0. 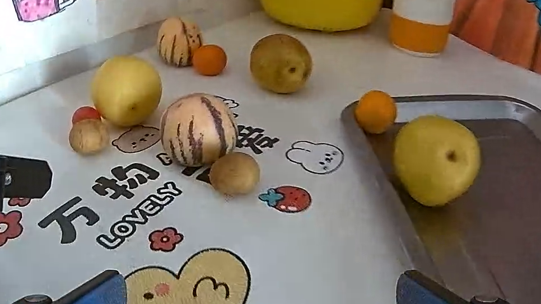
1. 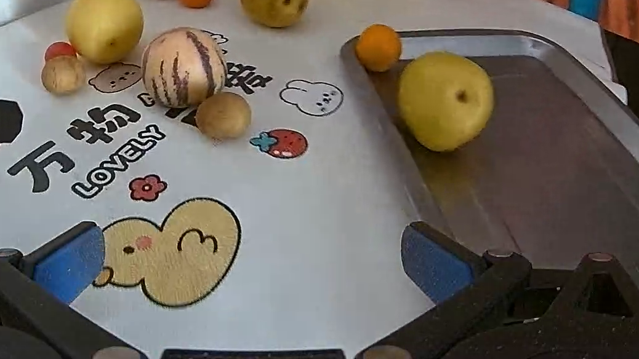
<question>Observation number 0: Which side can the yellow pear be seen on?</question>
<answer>right</answer>
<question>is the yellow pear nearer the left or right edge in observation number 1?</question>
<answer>right</answer>
